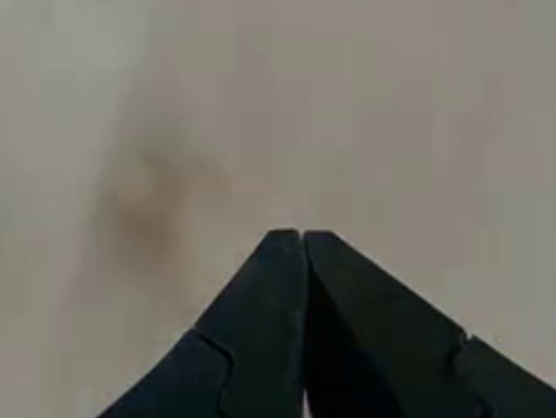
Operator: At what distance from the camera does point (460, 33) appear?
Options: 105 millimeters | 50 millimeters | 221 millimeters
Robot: 221 millimeters
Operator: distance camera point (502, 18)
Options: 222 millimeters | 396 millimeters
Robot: 222 millimeters
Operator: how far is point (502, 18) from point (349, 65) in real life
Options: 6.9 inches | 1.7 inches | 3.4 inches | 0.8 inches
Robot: 1.7 inches
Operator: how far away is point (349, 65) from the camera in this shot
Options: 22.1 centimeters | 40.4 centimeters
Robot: 22.1 centimeters
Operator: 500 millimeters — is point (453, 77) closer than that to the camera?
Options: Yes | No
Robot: Yes
